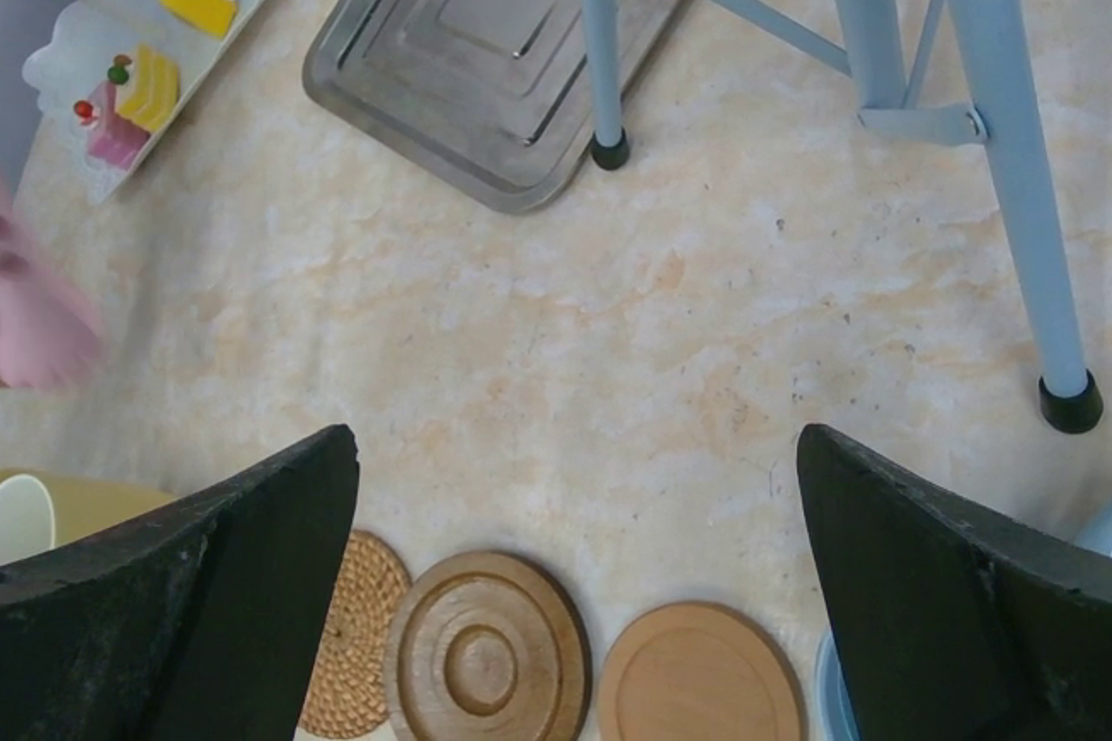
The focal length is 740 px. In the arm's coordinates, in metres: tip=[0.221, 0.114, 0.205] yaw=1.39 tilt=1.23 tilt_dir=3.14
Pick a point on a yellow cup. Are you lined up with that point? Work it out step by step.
Yellow cup: pixel (46, 510)
Spot straight below the gripper: (785, 512)
Offset right in the image ~ -0.387 m
Offset up in the image ~ 0.008 m
Image right, in the arm's axes = (cos(yaw), sin(yaw)) = (cos(1.39), sin(1.39)) = (0.180, 0.984)
Image up, in the arm's axes = (-sin(yaw), cos(yaw)) = (-0.984, 0.180)
Move = offset right * image right + offset up * image up = -0.387 * (0.180, 0.984) + 0.008 * (-0.984, 0.180) = (-0.078, -0.379) m
Goal = tip + move = (0.221, 0.114) + (-0.078, -0.379) = (0.143, -0.265) m
Distance to move = sqrt((-0.078)**2 + (-0.379)**2) = 0.387 m
Lined up (within 0.02 m)? 0.387 >= 0.02, so no
